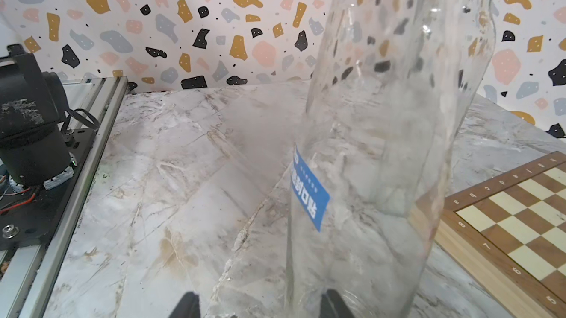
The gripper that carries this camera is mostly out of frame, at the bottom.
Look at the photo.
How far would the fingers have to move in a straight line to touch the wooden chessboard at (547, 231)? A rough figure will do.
33 centimeters

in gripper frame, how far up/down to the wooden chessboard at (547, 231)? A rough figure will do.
11 centimeters down

